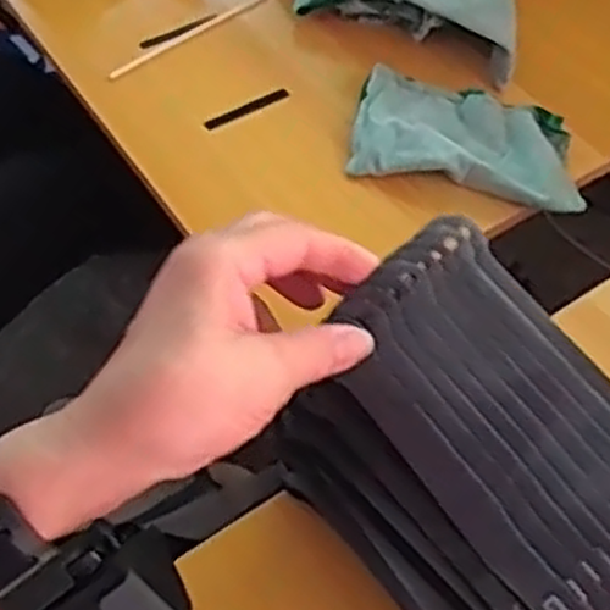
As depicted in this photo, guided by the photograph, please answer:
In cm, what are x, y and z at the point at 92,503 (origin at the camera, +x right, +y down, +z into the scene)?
(-7.4, 6.8, 32.3)

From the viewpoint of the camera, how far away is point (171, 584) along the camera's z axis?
35.7 centimetres

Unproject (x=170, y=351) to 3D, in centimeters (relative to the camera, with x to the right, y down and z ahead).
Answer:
(-4.8, 1.6, 32.6)

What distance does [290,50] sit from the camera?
0.775 m

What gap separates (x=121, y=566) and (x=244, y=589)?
0.432 feet

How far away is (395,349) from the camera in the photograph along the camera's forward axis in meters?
0.379

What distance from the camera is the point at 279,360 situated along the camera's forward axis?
34.0cm

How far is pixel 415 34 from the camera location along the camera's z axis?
0.764 meters

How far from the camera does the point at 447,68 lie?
75.4 centimetres

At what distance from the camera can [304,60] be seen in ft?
2.522

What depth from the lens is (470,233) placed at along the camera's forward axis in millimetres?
393

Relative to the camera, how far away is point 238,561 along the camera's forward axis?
465 mm

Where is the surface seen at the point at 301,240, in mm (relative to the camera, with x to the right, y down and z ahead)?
(-1, -26, 363)

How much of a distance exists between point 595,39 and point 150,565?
61.1 cm
